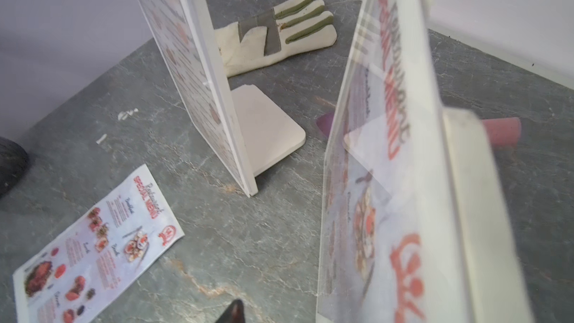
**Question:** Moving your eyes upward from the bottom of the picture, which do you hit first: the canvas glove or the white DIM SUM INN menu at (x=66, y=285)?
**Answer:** the white DIM SUM INN menu

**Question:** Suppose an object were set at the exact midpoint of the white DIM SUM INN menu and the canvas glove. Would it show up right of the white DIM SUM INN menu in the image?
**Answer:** yes

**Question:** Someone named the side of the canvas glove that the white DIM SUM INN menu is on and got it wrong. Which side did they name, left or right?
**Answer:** right

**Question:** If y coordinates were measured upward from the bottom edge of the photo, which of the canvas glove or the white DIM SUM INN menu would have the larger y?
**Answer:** the canvas glove

